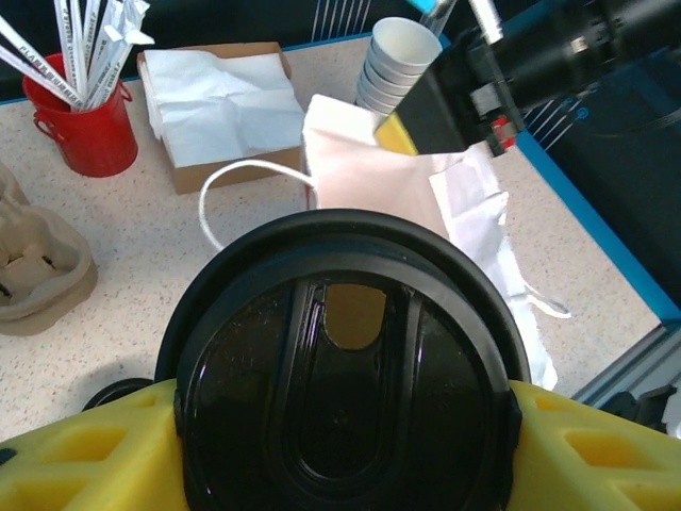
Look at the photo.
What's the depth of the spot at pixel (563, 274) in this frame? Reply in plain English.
Around 64.3 cm.
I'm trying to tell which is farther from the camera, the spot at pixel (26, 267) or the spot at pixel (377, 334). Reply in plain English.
The spot at pixel (26, 267) is the farther one.
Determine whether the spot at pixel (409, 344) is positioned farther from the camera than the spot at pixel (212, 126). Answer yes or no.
no
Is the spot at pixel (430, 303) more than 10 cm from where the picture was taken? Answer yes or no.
no
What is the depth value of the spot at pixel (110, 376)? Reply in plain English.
Estimated at 43.7 cm.
